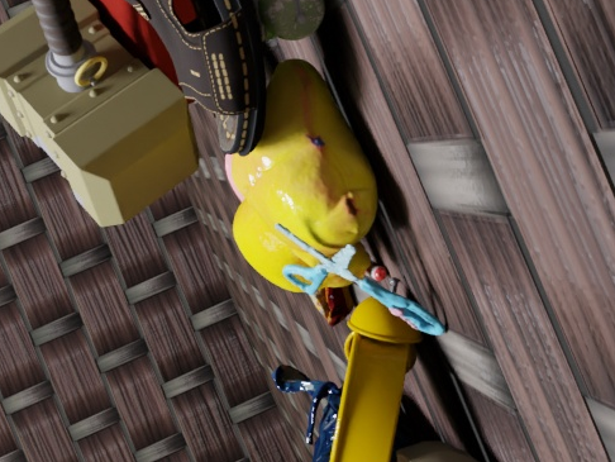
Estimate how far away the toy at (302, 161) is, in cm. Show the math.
Edge pixels: (296, 59), (296, 290)
Physical span ≈ 15.9 cm
Span in pixels = 290 − 59 = 231 px
Focal length ≈ 1160 px
Distance from the camera = focal length × physical span ÷ span in pixels = 1160 × 15.9 ÷ 231 = 79.8 cm
